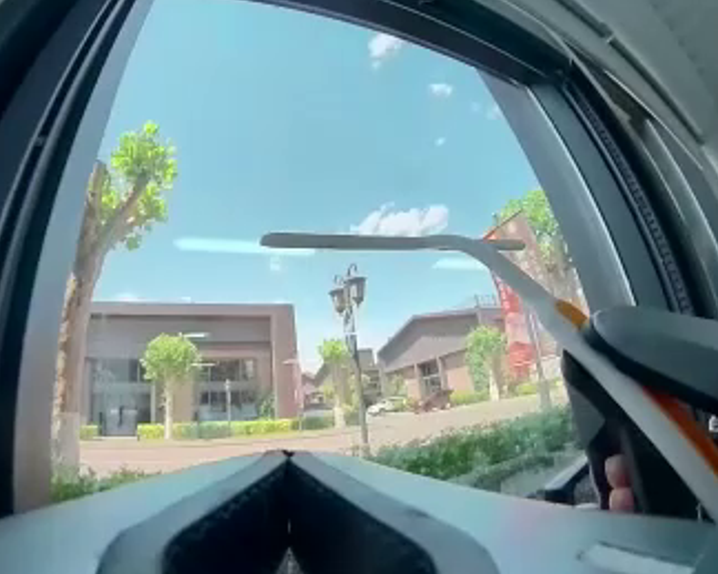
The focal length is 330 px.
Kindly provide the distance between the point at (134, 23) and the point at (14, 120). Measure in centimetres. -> about 21.5 cm
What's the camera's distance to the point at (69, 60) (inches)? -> about 5.6 in
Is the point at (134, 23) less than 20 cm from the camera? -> no
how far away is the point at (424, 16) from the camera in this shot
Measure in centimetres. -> about 44.4 cm
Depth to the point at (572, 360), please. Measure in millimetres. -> about 134 mm
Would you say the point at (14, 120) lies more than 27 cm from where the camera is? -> no
